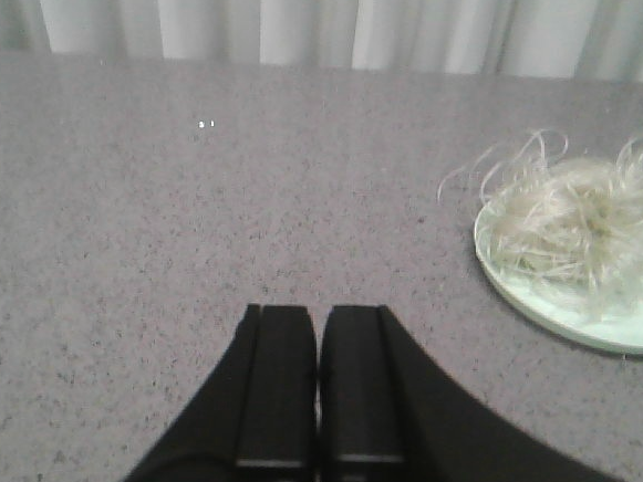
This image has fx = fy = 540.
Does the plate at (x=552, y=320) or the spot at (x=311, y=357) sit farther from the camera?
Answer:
The plate at (x=552, y=320) is more distant.
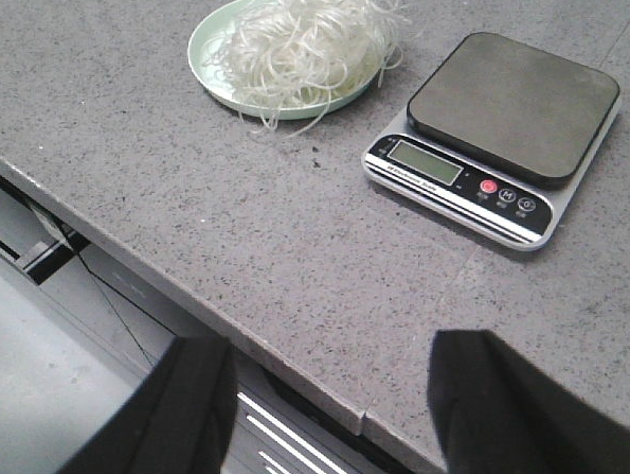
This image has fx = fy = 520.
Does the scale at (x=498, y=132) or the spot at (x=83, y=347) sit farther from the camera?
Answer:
The spot at (x=83, y=347) is more distant.
